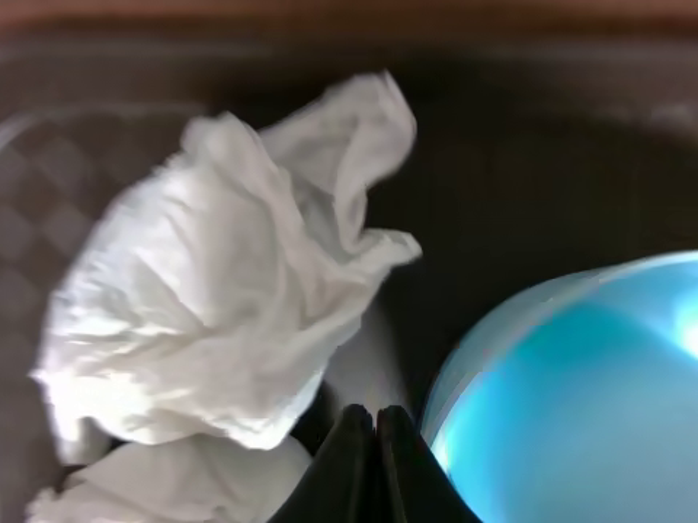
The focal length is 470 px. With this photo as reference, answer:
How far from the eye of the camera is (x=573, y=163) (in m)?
0.130

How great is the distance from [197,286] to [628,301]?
0.106 metres

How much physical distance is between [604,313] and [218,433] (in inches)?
3.92

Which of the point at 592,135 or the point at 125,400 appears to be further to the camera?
the point at 592,135

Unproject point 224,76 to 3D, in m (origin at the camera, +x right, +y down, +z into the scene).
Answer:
(-0.033, -0.049, 0.125)

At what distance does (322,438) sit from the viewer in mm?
139

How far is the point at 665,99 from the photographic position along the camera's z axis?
12.7 cm

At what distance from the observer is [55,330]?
11.7 centimetres

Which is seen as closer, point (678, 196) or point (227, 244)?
point (227, 244)

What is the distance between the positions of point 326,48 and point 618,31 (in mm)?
81

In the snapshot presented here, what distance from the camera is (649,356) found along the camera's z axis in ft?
0.392

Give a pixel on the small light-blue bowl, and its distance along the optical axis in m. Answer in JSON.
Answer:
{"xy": [599, 392], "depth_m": 0.120}

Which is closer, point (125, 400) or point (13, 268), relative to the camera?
point (125, 400)

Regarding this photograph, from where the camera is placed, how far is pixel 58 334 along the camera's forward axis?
0.117 meters

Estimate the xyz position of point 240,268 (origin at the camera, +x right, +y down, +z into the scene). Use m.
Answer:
(-0.025, 0.002, 0.111)

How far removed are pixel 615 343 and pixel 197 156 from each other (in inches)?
4.55

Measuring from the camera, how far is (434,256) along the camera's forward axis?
0.133 metres

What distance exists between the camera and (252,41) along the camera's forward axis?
126 millimetres
